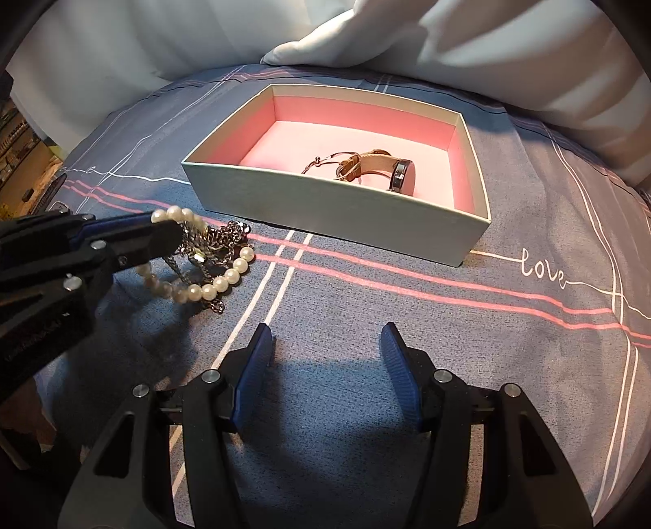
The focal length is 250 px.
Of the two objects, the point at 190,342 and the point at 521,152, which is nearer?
the point at 190,342

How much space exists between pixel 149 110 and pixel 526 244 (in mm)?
646

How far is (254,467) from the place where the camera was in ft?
0.29

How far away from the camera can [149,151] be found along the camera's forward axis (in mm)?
249

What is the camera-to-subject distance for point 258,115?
0.694 ft

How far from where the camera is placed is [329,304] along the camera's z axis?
0.465ft

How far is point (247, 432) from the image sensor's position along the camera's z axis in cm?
10.0

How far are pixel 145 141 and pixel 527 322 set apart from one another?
0.48 meters

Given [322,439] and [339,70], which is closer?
[322,439]

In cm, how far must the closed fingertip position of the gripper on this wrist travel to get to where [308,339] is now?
1.1

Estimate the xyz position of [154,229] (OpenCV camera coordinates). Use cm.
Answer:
(-7.9, -1.6, 9.6)

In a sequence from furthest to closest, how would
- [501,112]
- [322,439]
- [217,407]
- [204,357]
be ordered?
[501,112], [204,357], [322,439], [217,407]

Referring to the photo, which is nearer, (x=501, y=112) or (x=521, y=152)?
(x=521, y=152)

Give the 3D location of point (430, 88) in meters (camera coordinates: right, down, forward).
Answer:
(0.162, -0.267, 0.292)

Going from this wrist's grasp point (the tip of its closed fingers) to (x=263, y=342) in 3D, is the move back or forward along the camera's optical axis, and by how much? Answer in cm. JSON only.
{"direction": "back", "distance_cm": 2.4}

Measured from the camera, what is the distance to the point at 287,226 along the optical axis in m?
0.17

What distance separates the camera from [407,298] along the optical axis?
0.459ft

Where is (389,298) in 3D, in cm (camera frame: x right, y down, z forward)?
(3.7, 2.0, 14.1)

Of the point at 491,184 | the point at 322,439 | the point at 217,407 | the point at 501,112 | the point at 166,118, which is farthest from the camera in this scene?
the point at 166,118

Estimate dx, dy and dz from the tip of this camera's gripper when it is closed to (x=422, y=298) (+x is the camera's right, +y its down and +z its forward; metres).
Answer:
(0.056, -0.016, 0.010)

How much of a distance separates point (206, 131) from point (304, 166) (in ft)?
0.52

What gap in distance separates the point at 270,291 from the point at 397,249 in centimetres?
8.3

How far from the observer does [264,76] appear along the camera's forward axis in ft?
1.16

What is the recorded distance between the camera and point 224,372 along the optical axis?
0.08 metres

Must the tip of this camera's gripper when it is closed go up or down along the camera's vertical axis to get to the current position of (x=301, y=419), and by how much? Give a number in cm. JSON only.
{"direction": "down", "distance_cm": 4.0}

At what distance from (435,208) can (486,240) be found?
0.242ft

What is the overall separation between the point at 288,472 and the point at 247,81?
1.696 feet
